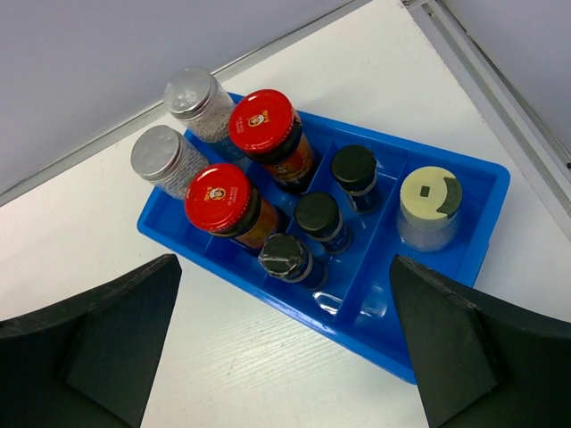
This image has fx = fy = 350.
- Measure the width of the cream lid near (431, 191) from the image. (in centimeters) Digits only.
= 4.6
- What's the minimum gripper opening that fits around the red-lidded jar near (264, 125) in centimeters? Digits only.
= 5.8
- Does the cream-lidded jar near (429, 220) measure less than 9.5 centimetres from side to side? Write 1 for yes and 0 for no.
= 1
- How far is the blue tray near (363, 325) from the cream lid near (431, 191) in centimeters? Digits only.
= 16.6
- Compare the depth of the blue tray and the cream-lidded jar near (429, 220); which is closer to the camera?
= cream-lidded jar
- Camera-to-cream lid near (431, 191) range in centimeters? Digits only.
= 28.3
